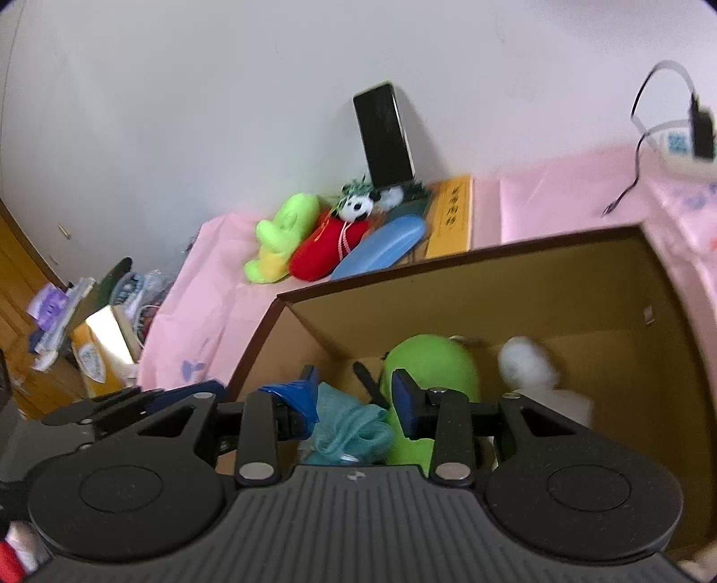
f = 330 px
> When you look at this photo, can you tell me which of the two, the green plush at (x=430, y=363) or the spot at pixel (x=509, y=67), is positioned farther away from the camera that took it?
spot at pixel (x=509, y=67)
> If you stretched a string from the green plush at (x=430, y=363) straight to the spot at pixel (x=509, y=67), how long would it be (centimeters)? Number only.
43.3
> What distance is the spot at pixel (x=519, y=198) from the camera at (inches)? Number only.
16.7
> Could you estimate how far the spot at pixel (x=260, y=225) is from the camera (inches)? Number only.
20.3
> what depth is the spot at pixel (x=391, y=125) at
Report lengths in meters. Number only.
0.450
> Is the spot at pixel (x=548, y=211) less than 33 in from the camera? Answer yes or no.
Yes
